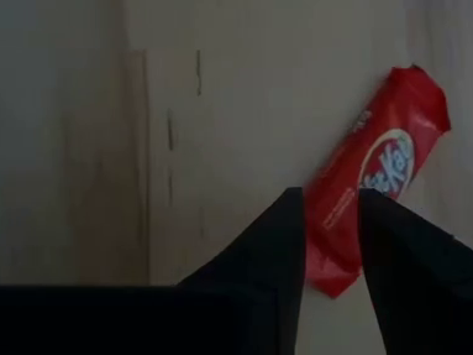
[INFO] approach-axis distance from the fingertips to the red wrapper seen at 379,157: 38 millimetres
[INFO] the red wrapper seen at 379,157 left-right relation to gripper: right
